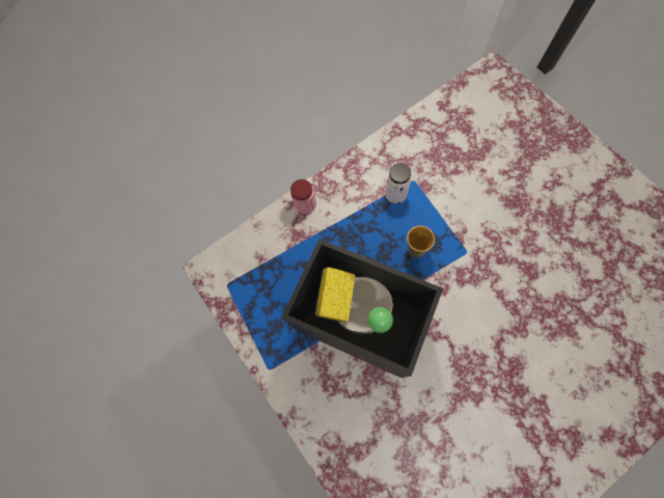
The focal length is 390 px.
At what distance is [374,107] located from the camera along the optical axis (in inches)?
85.47

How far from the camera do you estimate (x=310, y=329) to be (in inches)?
33.29

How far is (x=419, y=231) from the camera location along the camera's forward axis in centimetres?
107.3

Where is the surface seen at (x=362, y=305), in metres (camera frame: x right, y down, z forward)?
(0.078, 0.145, 1.005)

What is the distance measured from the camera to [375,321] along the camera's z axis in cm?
86.4

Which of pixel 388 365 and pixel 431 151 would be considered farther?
pixel 431 151

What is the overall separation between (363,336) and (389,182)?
423 mm

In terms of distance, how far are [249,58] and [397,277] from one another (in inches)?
78.26

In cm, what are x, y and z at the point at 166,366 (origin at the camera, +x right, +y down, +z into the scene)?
(-75.1, 53.5, 178.3)

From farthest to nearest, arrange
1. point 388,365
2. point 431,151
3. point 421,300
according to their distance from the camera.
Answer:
point 431,151, point 421,300, point 388,365

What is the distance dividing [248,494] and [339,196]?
4.196ft

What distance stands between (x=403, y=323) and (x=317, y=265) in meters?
0.291

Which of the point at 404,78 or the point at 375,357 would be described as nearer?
the point at 375,357

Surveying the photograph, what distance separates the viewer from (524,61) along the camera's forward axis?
2.208 m

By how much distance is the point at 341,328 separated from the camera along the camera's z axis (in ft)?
3.467

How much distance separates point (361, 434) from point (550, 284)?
63.8cm

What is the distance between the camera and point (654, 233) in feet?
3.579

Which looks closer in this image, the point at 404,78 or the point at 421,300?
the point at 421,300

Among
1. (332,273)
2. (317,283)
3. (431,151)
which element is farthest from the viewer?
(431,151)

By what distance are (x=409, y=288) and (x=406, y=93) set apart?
1.594m

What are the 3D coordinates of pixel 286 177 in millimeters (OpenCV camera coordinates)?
(-237, -373, 2061)

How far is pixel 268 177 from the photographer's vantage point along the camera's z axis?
6.785ft

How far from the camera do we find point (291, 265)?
44.37 inches
